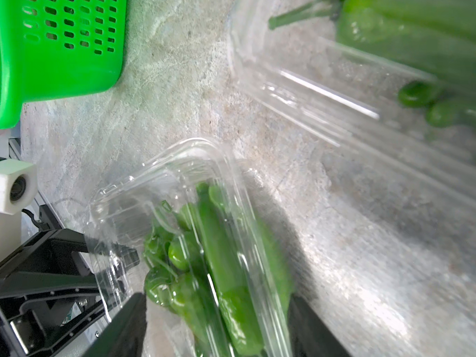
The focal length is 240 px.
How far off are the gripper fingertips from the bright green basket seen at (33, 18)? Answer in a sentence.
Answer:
The bright green basket sits 192 mm from the gripper's fingertips.
